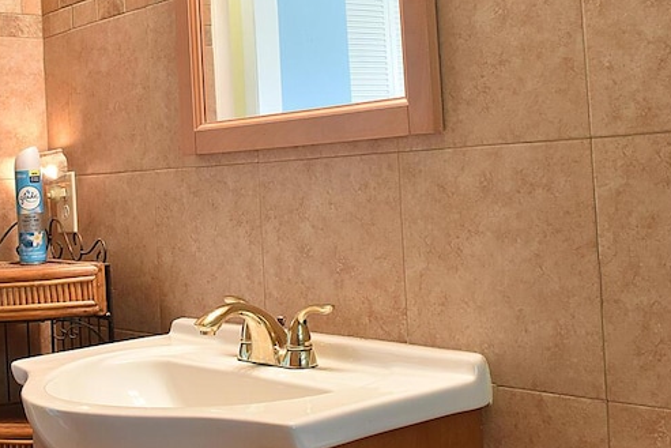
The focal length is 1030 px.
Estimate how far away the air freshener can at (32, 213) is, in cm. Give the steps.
Endpoints: (28, 147), (33, 264)
Actual size: about 23.4 cm
Size in the image = sqrt((33 - 28)^2 + (264 - 147)^2) = 117 px
Distance from the camera = focal length * actual size / size in the image = 1030 * 23.4 / 117 = 206.0 cm
